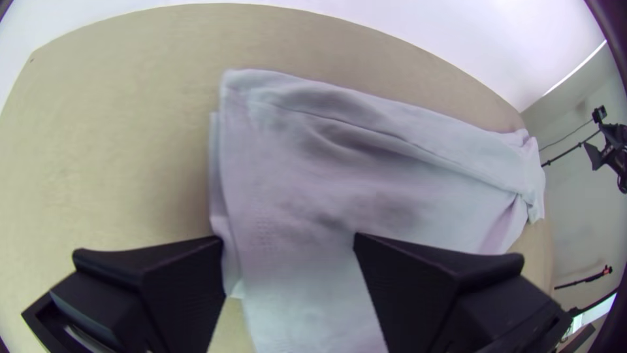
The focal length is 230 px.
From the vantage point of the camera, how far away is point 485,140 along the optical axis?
199mm

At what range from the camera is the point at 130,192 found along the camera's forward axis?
0.101 m

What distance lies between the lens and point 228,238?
10.3 cm

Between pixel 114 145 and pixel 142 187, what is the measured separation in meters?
0.037

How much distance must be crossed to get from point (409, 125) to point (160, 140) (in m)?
0.180

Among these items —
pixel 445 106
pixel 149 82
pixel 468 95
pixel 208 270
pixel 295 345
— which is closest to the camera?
pixel 208 270

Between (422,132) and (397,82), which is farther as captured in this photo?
(397,82)

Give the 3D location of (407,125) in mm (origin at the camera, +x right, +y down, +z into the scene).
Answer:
(87, -43, 164)

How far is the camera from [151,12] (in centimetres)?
14.3

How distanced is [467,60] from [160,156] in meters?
0.532

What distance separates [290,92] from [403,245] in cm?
11.1

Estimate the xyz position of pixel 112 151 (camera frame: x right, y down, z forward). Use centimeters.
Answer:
(-11.5, -1.7, 10.3)

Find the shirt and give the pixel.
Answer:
[313,177]

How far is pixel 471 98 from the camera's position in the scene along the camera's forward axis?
276 millimetres

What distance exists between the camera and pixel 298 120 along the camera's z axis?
0.445 ft

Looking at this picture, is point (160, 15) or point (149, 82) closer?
point (149, 82)

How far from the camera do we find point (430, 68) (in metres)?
0.248

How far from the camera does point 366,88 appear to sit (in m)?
0.182
